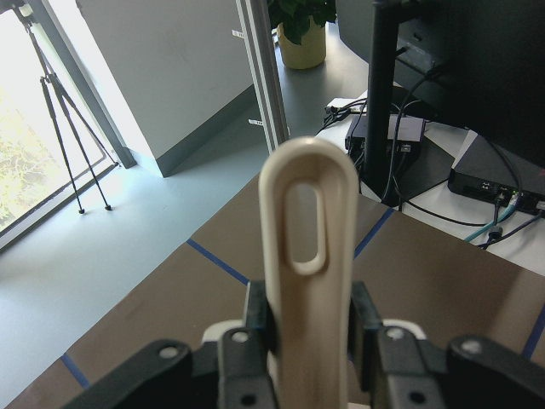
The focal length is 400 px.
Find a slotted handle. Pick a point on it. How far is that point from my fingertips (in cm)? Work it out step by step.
Where the fingertips would meet: pixel (307, 300), depth ≈ 15.9 cm
Slotted handle: pixel (307, 291), depth ≈ 14.0 cm
Forward = object depth − fingertip depth = 14.0 − 15.9 = -1.9 cm
Right of the fingertips ≈ -0.1 cm
Down from the fingertips ≈ -0.8 cm
Distance = √(forward² + right² + down²) = √((-1.9)² + (-0.1)² + (-0.8)²) = 2.1 cm
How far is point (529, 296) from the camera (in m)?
0.503
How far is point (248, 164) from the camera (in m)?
1.948
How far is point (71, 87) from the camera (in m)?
1.751
